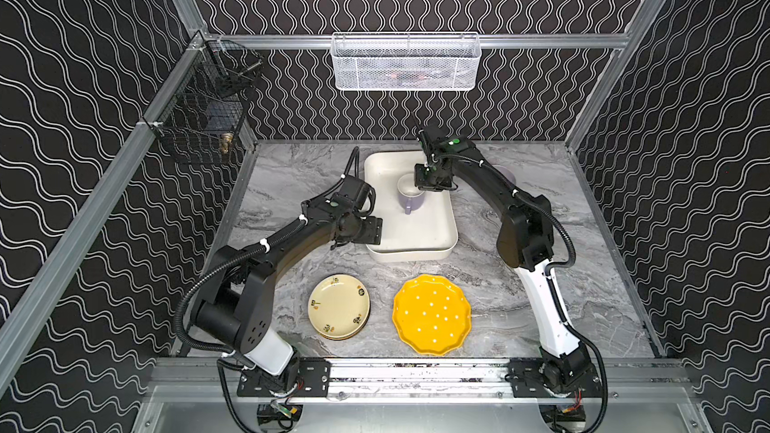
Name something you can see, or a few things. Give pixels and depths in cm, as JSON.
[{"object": "cream plate with characters", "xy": [337, 297], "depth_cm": 85.5}, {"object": "yellow dotted scalloped plate", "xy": [435, 303], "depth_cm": 85.9}]
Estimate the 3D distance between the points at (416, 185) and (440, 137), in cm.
15.5
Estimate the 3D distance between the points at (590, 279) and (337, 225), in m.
0.72
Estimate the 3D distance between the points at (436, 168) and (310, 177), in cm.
52.7
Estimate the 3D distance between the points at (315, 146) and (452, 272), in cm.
64.7
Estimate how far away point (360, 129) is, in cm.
123.2
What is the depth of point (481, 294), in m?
0.89
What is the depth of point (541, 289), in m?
0.64
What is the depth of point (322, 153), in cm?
119.6
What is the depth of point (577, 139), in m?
1.22
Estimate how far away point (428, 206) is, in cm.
105.0
